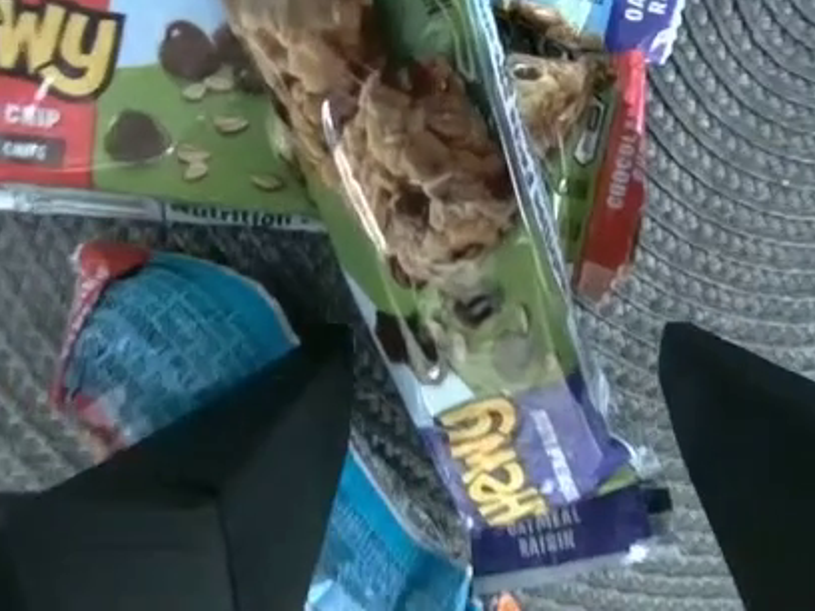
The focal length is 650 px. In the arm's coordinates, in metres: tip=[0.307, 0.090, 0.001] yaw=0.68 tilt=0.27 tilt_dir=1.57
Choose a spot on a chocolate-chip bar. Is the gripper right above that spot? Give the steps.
Chocolate-chip bar: pixel (16, 82)
Going straight down, the gripper lands at: (525, 362)
Offset right in the image ≈ -0.068 m
Offset up in the image ≈ 0.043 m
Image right, in the arm's axes = (cos(yaw), sin(yaw)) = (cos(0.68), sin(0.68)) = (0.778, 0.629)
Image up, in the arm's axes = (-sin(yaw), cos(yaw)) = (-0.629, 0.778)
Move = offset right × image right + offset up × image up = -0.068 × (0.778, 0.629) + 0.043 × (-0.629, 0.778) = (-0.080, -0.009) m
New position = tip + move = (0.307, 0.090) + (-0.080, -0.009) = (0.227, 0.081) m
Length of the move = √((-0.080)² + (-0.009)²) = 0.081 m
Lined up (within 0.02 m)? 0.081 ≥ 0.02, so no
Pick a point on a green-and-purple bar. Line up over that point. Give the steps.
Green-and-purple bar: pixel (426, 232)
Going straight down, the gripper lands at: (525, 362)
Offset right in the image ≈ -0.019 m
Offset up in the image ≈ 0.026 m
Image right, in the arm's axes = (cos(yaw), sin(yaw)) = (cos(0.68), sin(0.68)) = (0.778, 0.629)
Image up, in the arm's axes = (-sin(yaw), cos(yaw)) = (-0.629, 0.778)
Move = offset right × image right + offset up × image up = -0.019 × (0.778, 0.629) + 0.026 × (-0.629, 0.778) = (-0.031, 0.008) m
New position = tip + move = (0.307, 0.090) + (-0.031, 0.008) = (0.276, 0.098) m
Length of the move = √((-0.031)² + 0.008²) = 0.032 m
Lined up to begin with (within 0.02 m)? 0.032 ≥ 0.02, so no
